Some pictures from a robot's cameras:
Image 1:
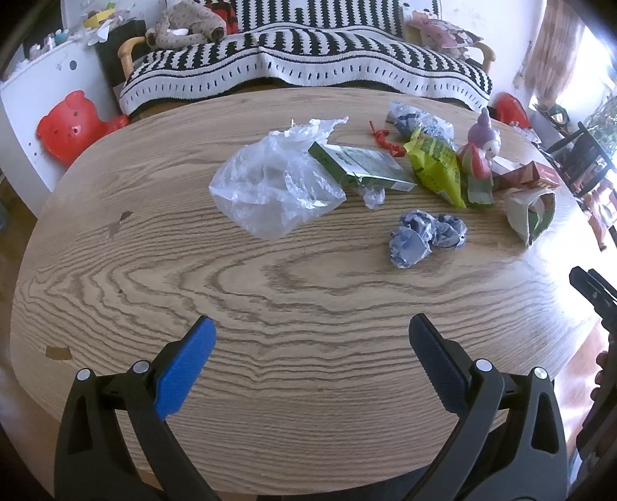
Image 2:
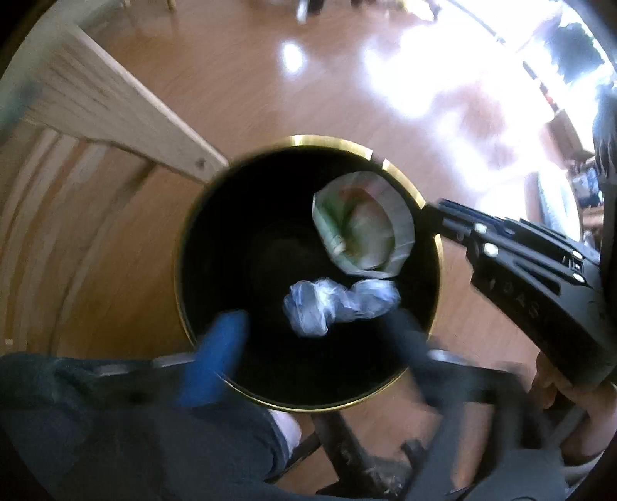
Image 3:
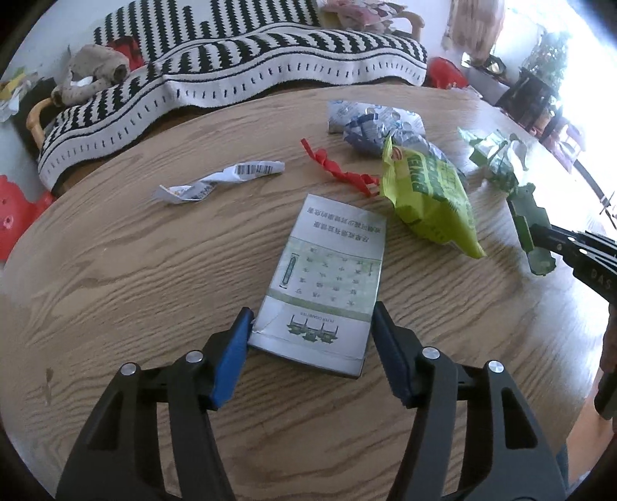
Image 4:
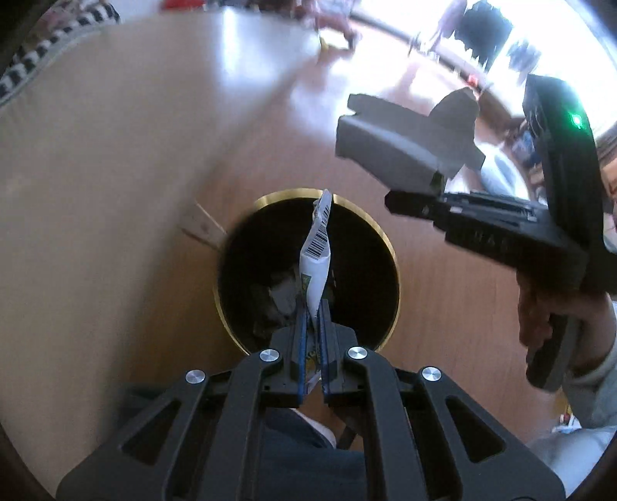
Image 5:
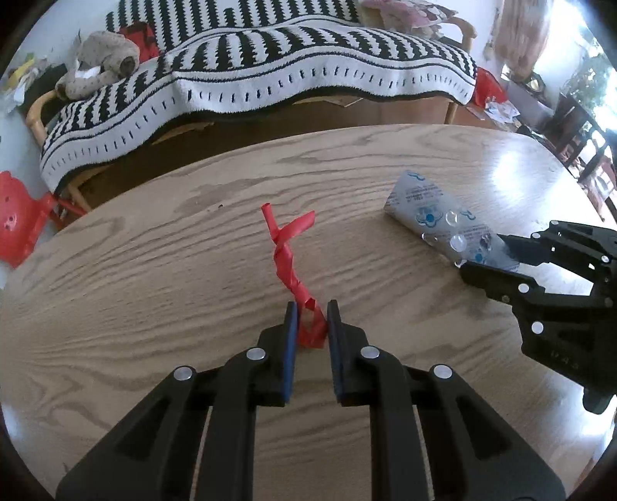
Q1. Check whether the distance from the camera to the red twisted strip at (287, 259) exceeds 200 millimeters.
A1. No.

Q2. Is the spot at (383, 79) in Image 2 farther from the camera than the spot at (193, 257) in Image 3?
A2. Yes.

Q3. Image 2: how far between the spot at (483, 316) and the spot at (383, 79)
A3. Approximately 746 millimeters.

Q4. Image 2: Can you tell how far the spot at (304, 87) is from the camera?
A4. Approximately 513 millimeters.

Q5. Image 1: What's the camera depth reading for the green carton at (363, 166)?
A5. Approximately 201 millimeters.

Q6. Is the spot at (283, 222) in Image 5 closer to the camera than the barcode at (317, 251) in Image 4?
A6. No.

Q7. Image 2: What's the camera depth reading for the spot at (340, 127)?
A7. Approximately 509 millimeters.

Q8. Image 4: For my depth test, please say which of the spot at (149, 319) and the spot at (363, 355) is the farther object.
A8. The spot at (149, 319).

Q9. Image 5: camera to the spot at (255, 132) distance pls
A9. Approximately 989 millimeters.

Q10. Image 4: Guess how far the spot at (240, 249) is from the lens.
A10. Approximately 317 millimeters.

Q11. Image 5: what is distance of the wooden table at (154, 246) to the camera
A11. Approximately 158 millimeters.

